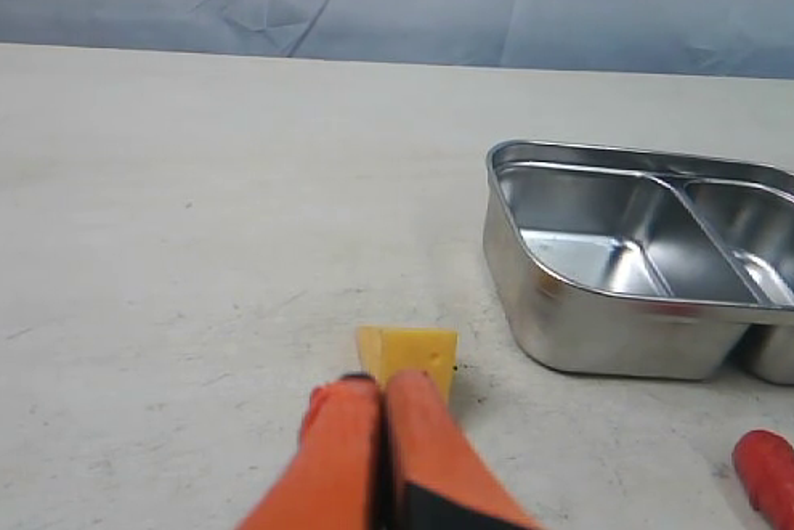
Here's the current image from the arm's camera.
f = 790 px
> Am I, at my fingertips, closer than 40 cm to the cheese seen at <392, 349>?
yep
